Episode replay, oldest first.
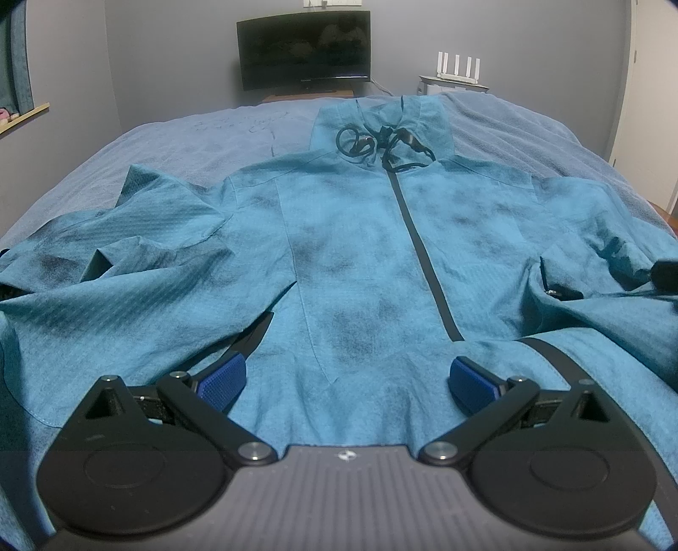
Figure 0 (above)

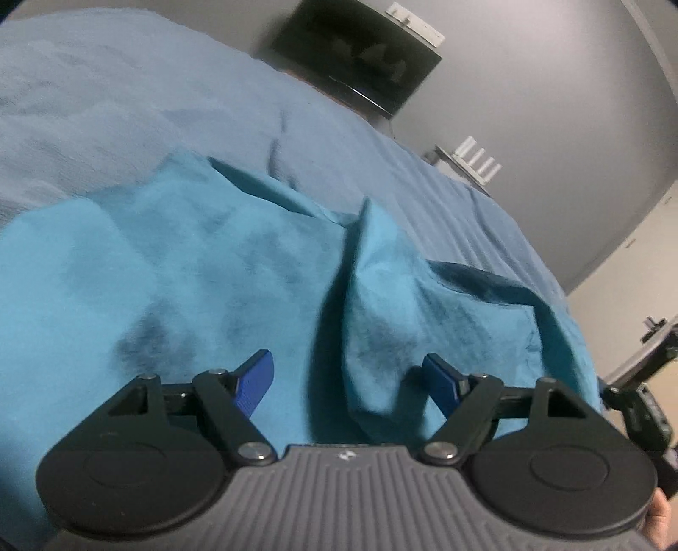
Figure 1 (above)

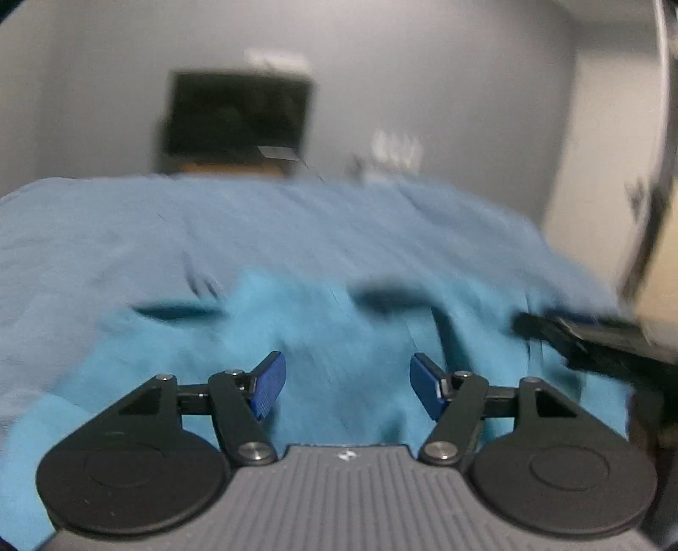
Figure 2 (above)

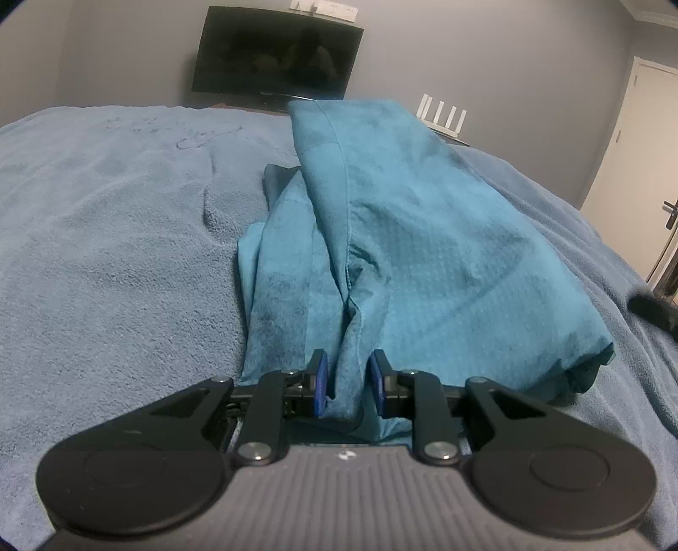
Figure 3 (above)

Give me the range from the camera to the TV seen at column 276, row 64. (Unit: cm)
126.4

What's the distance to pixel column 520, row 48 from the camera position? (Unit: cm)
133.9

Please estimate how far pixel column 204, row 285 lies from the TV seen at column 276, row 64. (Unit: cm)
153.6

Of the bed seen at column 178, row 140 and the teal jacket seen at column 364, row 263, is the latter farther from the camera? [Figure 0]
No.

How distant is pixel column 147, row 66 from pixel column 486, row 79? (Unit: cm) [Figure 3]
205.0

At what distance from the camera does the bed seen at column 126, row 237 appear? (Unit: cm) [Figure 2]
44.2

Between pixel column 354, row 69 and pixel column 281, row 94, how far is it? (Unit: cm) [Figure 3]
43.8

